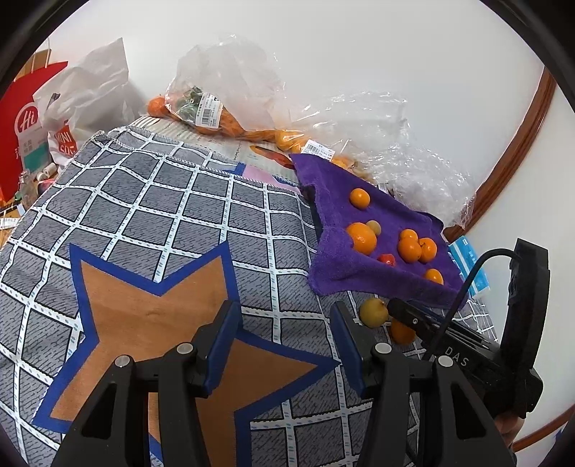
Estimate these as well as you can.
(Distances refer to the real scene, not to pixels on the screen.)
Distance, the spot at (310, 336) to the spot at (238, 275)? A rough figure will do. Tell me briefly.
~7cm
How far is the spot at (456, 351) from me, looking through this camera? A rough figure will do. Tell me briefly.
10cm, roughly.
Locate a brown star and estimate the distance from the camera (centimetres).
(151, 315), 11cm
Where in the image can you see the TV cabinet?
I'd need a view that shows the TV cabinet, and this one doesn't.
